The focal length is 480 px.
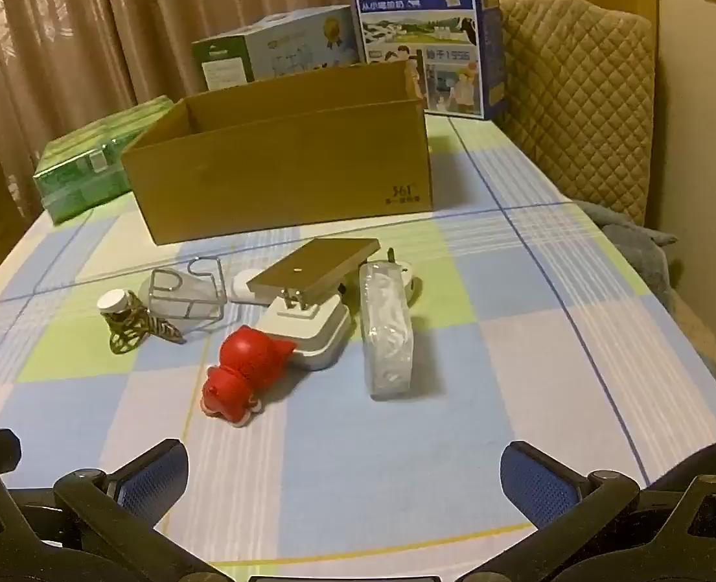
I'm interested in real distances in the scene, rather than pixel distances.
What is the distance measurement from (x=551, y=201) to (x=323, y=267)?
28.6cm

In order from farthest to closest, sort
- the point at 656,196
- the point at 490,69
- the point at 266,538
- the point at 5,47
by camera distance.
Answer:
1. the point at 5,47
2. the point at 656,196
3. the point at 490,69
4. the point at 266,538

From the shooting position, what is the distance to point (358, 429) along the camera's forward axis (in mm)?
304

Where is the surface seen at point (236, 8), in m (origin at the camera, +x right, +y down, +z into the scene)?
(-0.395, -0.953, 1.386)

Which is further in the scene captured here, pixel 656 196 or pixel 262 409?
pixel 656 196

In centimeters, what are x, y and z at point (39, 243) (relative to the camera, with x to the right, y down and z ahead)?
(-49.8, -8.4, 64.1)

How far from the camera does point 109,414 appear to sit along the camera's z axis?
0.343 m

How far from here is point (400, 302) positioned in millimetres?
319

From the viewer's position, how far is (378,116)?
453 mm

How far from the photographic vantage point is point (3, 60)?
4.309 ft

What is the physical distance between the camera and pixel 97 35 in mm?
1377

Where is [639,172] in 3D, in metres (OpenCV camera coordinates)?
(0.588, -0.259, 0.872)

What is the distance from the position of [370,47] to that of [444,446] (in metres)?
0.703

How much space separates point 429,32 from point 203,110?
36.8 centimetres

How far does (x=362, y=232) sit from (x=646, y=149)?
72.1cm

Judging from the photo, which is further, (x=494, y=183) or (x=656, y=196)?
(x=656, y=196)

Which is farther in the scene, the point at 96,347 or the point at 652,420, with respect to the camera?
the point at 96,347

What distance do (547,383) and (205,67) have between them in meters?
0.664

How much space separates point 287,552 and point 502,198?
432mm

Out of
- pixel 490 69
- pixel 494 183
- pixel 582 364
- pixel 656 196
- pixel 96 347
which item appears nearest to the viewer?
pixel 582 364

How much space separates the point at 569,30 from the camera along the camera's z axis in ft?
2.435

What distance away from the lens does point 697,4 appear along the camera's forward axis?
2.069 ft

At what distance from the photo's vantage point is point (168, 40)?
140.8 cm
